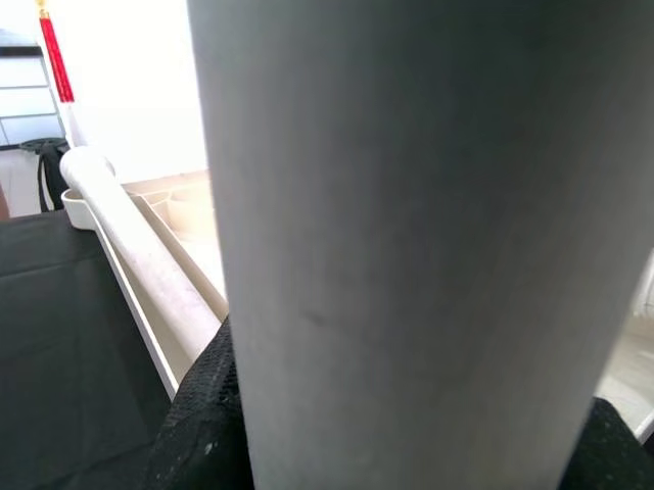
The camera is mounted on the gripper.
Prompt: The surface at [327, 433] or the surface at [123, 407]: which one is farther away from the camera?
Response: the surface at [123, 407]

Prompt: Distance from camera: which is greater, the surface at [26, 306] or the surface at [306, 408]?
Response: the surface at [26, 306]

Prompt: From the viewpoint of this shot, is the surface at [233, 221] under 9 cm away?
Response: yes

